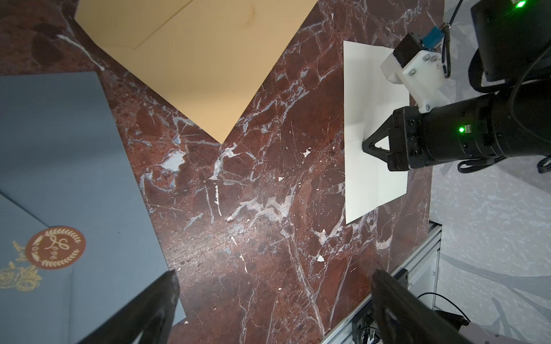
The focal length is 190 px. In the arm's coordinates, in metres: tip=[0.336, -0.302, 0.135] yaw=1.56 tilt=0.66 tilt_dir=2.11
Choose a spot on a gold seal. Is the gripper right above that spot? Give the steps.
Gold seal: pixel (56, 246)
Spot straight below the gripper: (207, 208)
Gap right in the picture ~ -0.108 m
Gap up in the picture ~ -0.007 m
Picture right, in the arm's axes = (cos(yaw), sin(yaw)) = (cos(1.56), sin(1.56)) = (0.011, 1.000)
Picture up, in the arm's axes = (-sin(yaw), cos(yaw)) = (-1.000, 0.011)
Move = gap right * picture right + gap up * picture up = -0.108 * (0.011, 1.000) + (-0.007) * (-1.000, 0.011) = (0.006, -0.108) m
Goal = tip + move = (0.336, -0.302) + (0.006, -0.108) = (0.342, -0.410) m
Distance to move = sqrt(0.006**2 + (-0.108)**2) = 0.108 m
Lined up (within 0.02 m)? 0.108 >= 0.02, so no
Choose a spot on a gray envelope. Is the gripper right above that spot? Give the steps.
Gray envelope: pixel (67, 176)
Spot straight below the gripper: (207, 208)
Gap right in the picture ~ -0.096 m
Gap up in the picture ~ 0.041 m
Picture right, in the arm's axes = (cos(yaw), sin(yaw)) = (cos(1.56), sin(1.56)) = (0.011, 1.000)
Picture up, in the arm's axes = (-sin(yaw), cos(yaw)) = (-1.000, 0.011)
Move = gap right * picture right + gap up * picture up = -0.096 * (0.011, 1.000) + 0.041 * (-1.000, 0.011) = (-0.042, -0.096) m
Goal = tip + move = (0.336, -0.302) + (-0.042, -0.096) = (0.294, -0.398) m
Distance to move = sqrt((-0.042)**2 + (-0.096)**2) = 0.105 m
Lined up (within 0.02 m)? 0.105 >= 0.02, so no
